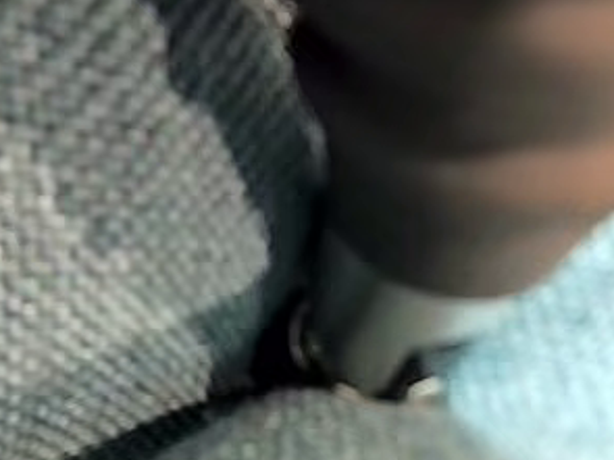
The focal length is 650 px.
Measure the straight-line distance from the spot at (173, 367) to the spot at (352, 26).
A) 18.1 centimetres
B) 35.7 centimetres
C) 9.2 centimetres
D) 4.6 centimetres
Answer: D
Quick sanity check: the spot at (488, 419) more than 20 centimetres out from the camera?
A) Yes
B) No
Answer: B
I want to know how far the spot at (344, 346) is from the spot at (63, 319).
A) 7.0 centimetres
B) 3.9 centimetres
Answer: B
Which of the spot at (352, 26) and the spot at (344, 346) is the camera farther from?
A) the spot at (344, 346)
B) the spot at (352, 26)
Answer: A
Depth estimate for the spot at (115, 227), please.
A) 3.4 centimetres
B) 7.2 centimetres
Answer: B
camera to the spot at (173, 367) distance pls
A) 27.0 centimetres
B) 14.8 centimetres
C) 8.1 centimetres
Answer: C
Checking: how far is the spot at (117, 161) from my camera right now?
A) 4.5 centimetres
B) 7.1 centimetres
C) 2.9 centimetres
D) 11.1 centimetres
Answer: B
